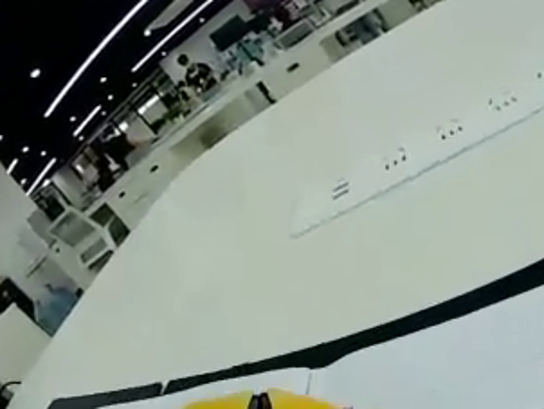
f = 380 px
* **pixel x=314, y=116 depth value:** 53.5 centimeters
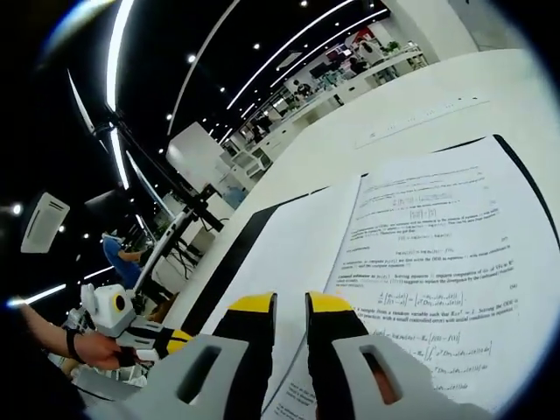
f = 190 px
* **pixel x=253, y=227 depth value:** 38.7 centimeters
